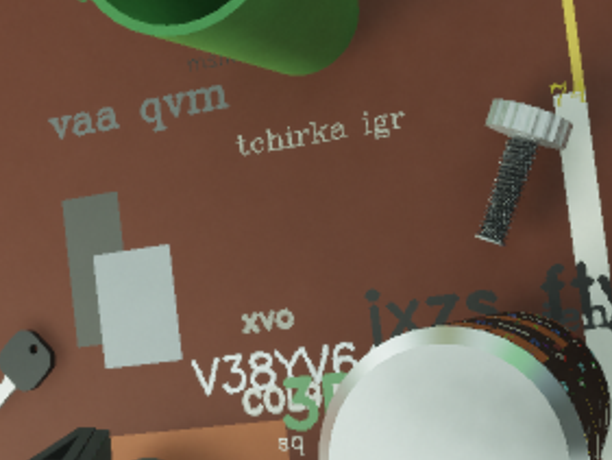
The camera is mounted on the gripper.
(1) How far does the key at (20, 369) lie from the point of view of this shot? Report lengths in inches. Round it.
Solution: 16 inches
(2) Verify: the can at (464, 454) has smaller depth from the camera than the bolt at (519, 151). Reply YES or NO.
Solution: YES
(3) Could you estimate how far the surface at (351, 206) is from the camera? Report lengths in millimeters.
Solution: 360 millimeters
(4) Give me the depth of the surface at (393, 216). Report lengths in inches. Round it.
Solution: 14 inches
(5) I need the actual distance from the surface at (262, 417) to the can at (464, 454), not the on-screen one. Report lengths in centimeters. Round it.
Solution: 16 centimeters
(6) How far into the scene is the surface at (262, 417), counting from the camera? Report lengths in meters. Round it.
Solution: 0.37 meters
